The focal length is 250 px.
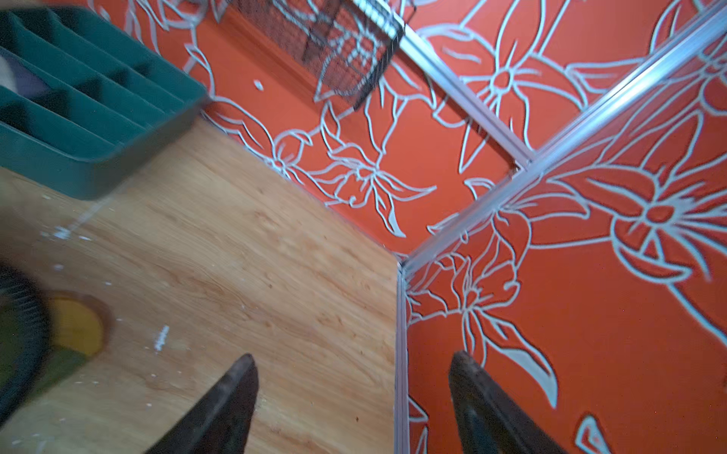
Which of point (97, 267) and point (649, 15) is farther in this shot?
point (649, 15)

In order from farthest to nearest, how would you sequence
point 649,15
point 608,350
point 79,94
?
point 649,15
point 79,94
point 608,350

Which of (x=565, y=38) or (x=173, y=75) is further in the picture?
(x=173, y=75)

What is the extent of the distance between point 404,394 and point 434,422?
8.1 cm

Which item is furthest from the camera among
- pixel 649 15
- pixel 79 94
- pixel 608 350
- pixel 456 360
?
pixel 649 15

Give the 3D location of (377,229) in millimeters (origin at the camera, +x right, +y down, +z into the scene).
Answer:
(66, 27, 730)

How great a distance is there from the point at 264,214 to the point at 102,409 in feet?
1.13

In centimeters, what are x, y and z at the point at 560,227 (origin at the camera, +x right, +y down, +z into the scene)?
(36.0, 1.4, 44.4)

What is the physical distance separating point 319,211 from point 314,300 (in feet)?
0.77

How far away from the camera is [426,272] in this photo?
70.3 centimetres

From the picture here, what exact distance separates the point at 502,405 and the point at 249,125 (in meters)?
0.68

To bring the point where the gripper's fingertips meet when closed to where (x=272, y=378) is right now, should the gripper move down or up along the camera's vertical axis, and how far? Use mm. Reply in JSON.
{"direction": "down", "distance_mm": 160}

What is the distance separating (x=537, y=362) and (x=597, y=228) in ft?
0.70

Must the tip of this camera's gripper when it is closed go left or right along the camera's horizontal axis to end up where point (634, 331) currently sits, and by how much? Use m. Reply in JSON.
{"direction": "right", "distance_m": 0.332}

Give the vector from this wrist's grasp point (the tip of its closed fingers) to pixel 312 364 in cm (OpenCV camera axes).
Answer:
(-6.6, 16.6, 31.1)

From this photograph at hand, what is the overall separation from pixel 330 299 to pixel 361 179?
0.29 m

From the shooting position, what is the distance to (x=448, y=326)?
1.773 feet

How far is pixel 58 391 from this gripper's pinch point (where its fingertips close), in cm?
33.7

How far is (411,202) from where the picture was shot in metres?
0.67

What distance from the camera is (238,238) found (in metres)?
0.46

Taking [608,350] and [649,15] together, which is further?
[649,15]

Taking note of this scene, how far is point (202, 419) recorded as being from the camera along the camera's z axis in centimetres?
6.4

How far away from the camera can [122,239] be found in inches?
13.83

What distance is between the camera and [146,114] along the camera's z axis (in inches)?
17.10

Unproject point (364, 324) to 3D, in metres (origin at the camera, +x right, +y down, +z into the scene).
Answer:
(0.020, 0.199, 0.514)

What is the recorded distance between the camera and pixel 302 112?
1.925ft

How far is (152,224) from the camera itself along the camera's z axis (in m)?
0.39
